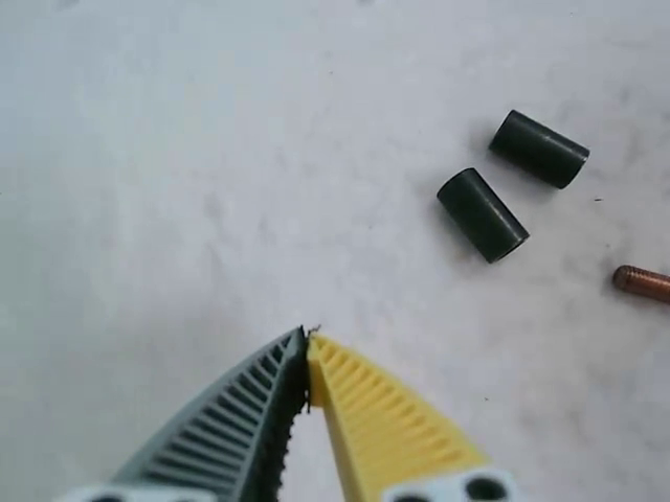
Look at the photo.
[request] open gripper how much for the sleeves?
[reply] 18 mm
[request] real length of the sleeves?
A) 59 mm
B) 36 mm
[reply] B) 36 mm
